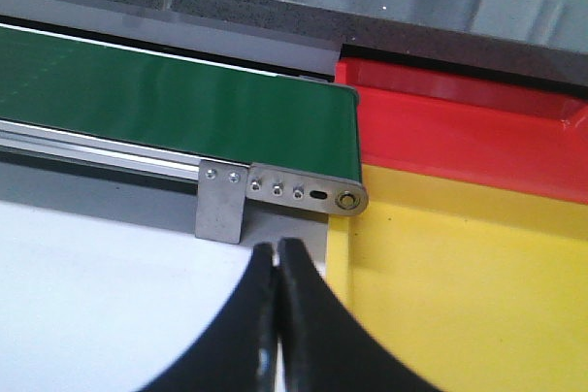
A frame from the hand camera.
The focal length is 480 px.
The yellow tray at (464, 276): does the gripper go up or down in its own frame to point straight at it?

Down.

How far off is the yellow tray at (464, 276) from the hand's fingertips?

27.9 cm.

